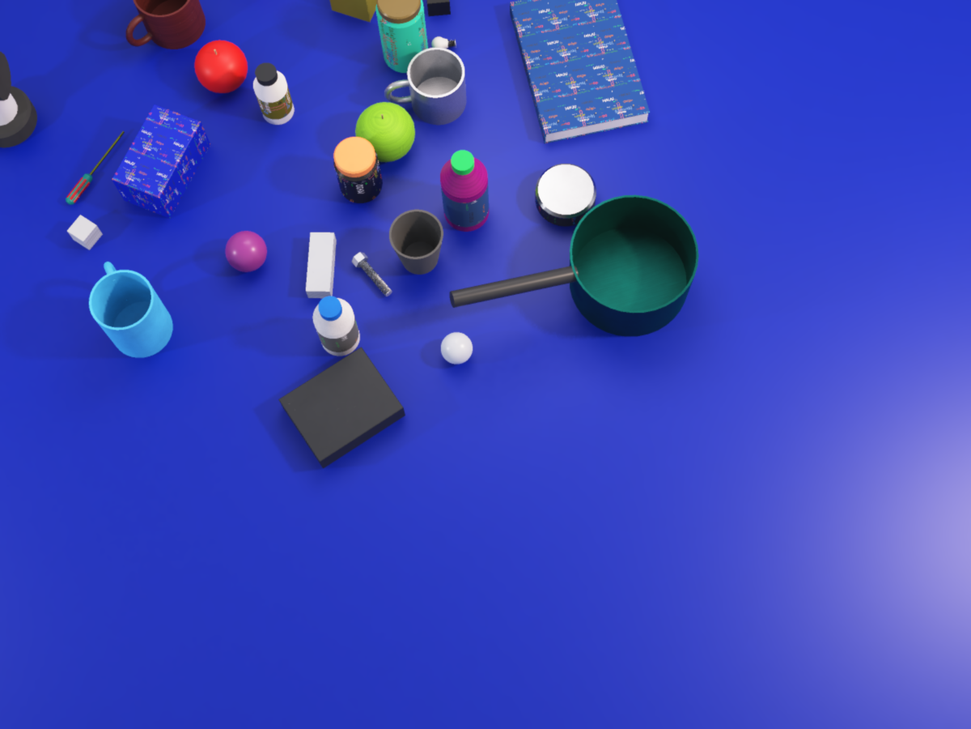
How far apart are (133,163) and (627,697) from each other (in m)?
0.981

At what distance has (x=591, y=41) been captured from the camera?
6.616 ft

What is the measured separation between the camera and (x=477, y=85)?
202.8cm

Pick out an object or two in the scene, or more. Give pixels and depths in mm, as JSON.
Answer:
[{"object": "pot", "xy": [616, 267], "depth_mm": 1923}, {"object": "box", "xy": [342, 407], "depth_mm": 1830}]

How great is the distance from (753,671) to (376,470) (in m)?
0.549

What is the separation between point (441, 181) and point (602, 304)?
0.900 feet

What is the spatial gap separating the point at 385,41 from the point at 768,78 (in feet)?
1.833

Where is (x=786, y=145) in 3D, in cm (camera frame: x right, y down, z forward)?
(43.1, -31.4, 198.4)

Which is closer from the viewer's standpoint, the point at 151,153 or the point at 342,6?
the point at 151,153

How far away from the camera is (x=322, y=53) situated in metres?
2.052

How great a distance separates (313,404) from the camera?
1832 mm

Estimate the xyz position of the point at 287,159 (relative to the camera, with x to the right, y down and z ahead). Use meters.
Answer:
(-0.285, -0.294, 1.995)

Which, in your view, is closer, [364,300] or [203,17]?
[364,300]

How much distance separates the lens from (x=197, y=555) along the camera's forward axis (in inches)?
71.07

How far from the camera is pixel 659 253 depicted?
6.326 ft

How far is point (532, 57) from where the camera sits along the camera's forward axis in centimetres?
201.0

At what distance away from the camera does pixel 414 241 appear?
194.1 centimetres

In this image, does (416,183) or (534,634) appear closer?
(534,634)
